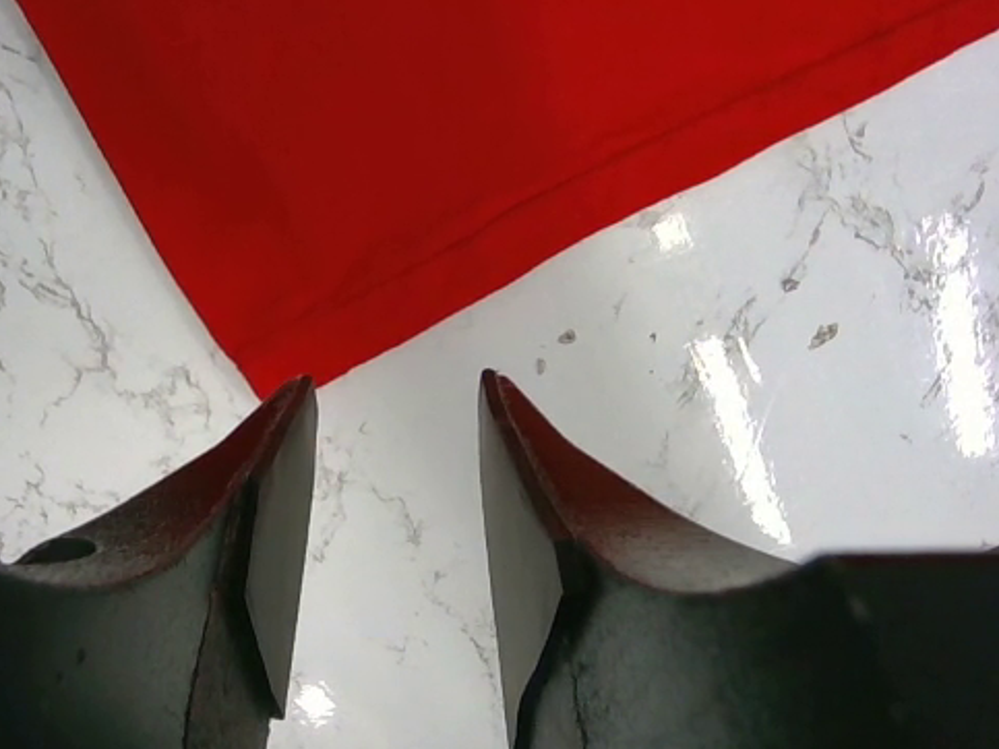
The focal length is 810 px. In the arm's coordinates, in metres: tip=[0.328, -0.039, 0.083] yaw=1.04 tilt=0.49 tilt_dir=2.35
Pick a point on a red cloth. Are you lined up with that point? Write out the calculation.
Red cloth: pixel (379, 46)
Going straight down, the gripper lands at: (359, 256)
Error right in the picture ≈ 0.007 m
Error up in the picture ≈ 0.054 m
Picture right, in the arm's axes = (cos(yaw), sin(yaw)) = (cos(1.04), sin(1.04)) = (0.506, 0.862)
Picture up, in the arm's axes = (-sin(yaw), cos(yaw)) = (-0.862, 0.506)
Move = error right × picture right + error up × picture up = 0.007 × (0.506, 0.862) + 0.054 × (-0.862, 0.506) = (-0.043, 0.033) m
New position = tip + move = (0.328, -0.039) + (-0.043, 0.033) = (0.285, -0.006) m
Length of the move = √((-0.043)² + 0.033²) = 0.054 m
Lined up (within 0.02 m)? 0.054 ≥ 0.02, so no
